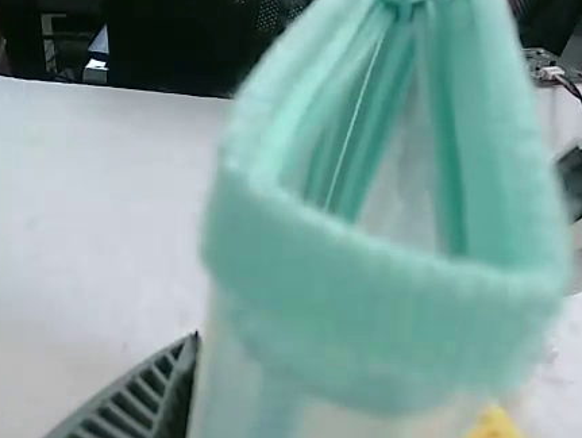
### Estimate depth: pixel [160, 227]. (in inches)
14.3in

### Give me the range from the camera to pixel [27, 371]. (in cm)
27.4cm

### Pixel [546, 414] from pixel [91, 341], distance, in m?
0.229m

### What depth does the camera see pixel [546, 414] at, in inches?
12.4in

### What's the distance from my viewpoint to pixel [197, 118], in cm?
46.3cm

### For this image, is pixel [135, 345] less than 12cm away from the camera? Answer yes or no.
no

